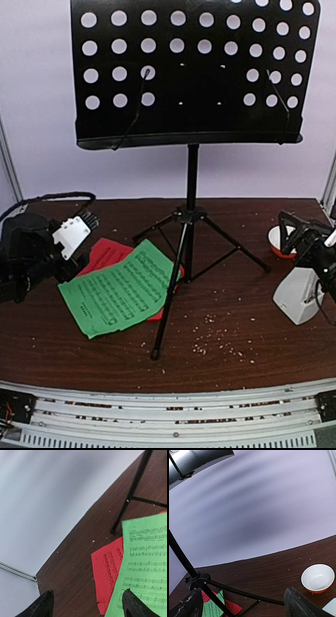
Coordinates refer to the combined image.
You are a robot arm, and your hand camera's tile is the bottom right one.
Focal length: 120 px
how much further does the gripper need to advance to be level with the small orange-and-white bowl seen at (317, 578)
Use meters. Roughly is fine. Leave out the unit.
0.19
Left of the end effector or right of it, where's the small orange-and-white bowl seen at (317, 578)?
right
